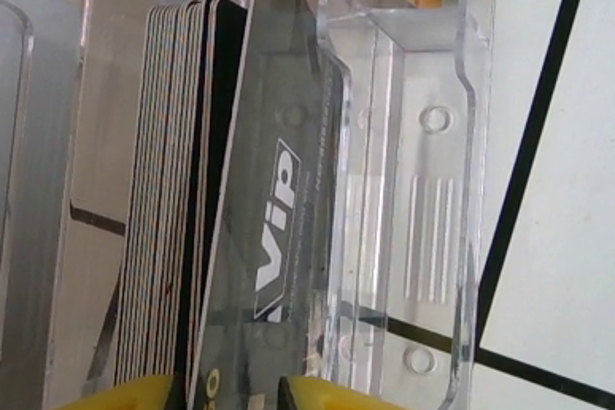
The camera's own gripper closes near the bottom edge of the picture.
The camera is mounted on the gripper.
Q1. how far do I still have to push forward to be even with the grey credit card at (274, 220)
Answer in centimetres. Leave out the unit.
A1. 2

